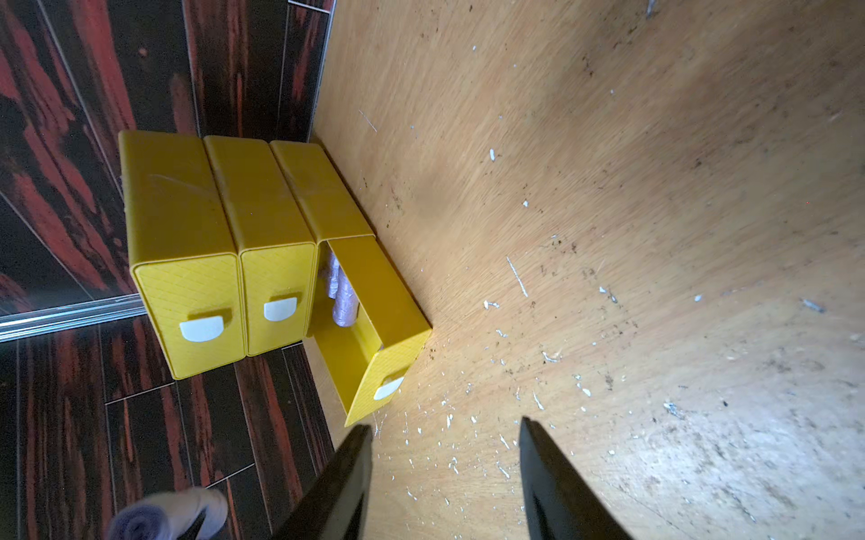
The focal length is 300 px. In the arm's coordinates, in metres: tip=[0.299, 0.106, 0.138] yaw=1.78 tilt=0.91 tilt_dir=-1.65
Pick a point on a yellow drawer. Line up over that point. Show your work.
Yellow drawer: pixel (266, 218)
Where the gripper would land: (618, 326)
Error right in the picture: about -0.311 m
Error up in the picture: about 0.043 m
Picture right, in the arm's axes = (cos(yaw), sin(yaw)) = (cos(1.78), sin(1.78)) = (-0.208, 0.978)
Picture up, in the arm's axes = (-sin(yaw), cos(yaw)) = (-0.978, -0.208)
Move = error right * picture right + error up * picture up = -0.311 * (-0.208, 0.978) + 0.043 * (-0.978, -0.208) = (0.023, -0.313) m
New position = tip + move = (0.299, 0.106) + (0.023, -0.313) = (0.322, -0.207) m
Distance to move = sqrt(0.023^2 + (-0.313)^2) = 0.314 m
Already lined up (within 0.02 m)? 0.314 >= 0.02, so no
